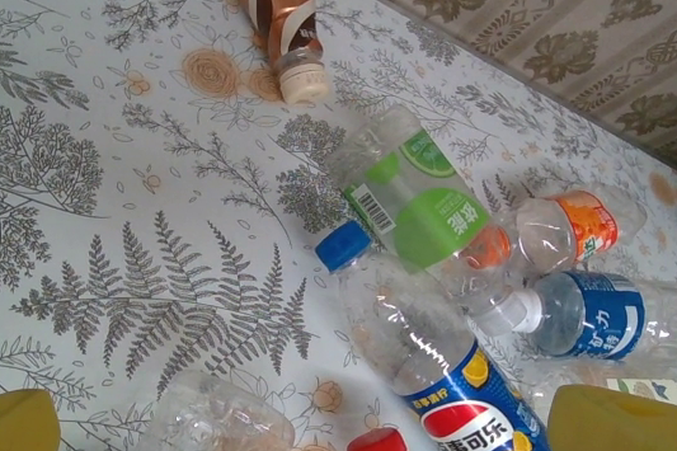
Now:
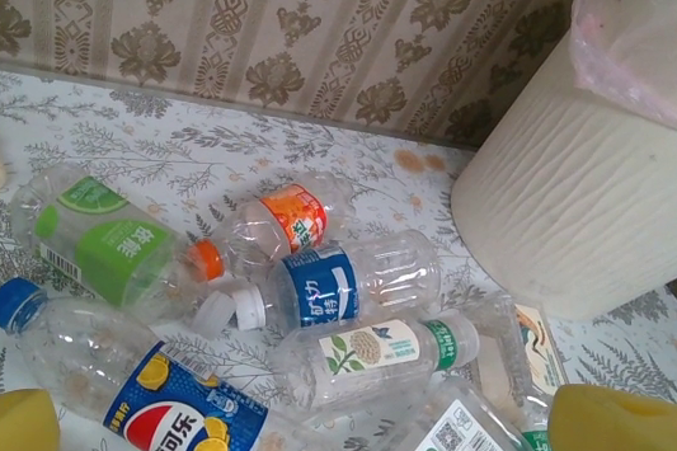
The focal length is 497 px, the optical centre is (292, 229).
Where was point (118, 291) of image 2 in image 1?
[427, 262]
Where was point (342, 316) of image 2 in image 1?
[612, 355]
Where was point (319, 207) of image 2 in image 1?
[614, 229]
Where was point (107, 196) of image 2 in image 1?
[440, 158]
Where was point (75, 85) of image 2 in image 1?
[377, 3]
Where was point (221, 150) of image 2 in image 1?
[498, 121]
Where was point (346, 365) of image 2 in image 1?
hidden
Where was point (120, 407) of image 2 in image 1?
[438, 391]
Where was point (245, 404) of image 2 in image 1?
[541, 426]
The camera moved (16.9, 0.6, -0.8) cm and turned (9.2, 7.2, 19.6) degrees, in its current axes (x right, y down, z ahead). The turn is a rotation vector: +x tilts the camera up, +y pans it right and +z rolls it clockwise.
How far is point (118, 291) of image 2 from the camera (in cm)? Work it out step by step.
Match in image 1: (427, 262)
Lens distortion: small
Corrected for the turn = (427, 262) rotated by (-9.2, -7.2, -19.6) degrees = (381, 303)
Shift in x = 381 - 118 = 263 px
Pixels from centre = 381 - 292 = 89 px
Depth = (focal length * move right - pixels from centre * move ahead) / shift = (497 * 16.9 - 89 * (-0.8)) / 263 = (8399.3 - (-71.2)) / 263 = 8470.5 / 263 = 32.2 cm
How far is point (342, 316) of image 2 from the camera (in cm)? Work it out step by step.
Match in image 1: (612, 355)
Lens distortion: small
Corrected for the turn = (612, 355) rotated by (-9.2, -7.2, -19.6) degrees = (575, 327)
Shift in x = 575 - 342 = 233 px
Pixels from centre = 575 - 292 = 283 px
Depth = (focal length * move right - pixels from centre * move ahead) / shift = (497 * 16.9 - 283 * (-0.8)) / 233 = (8399.3 - (-226.4)) / 233 = 8625.7 / 233 = 37.0 cm
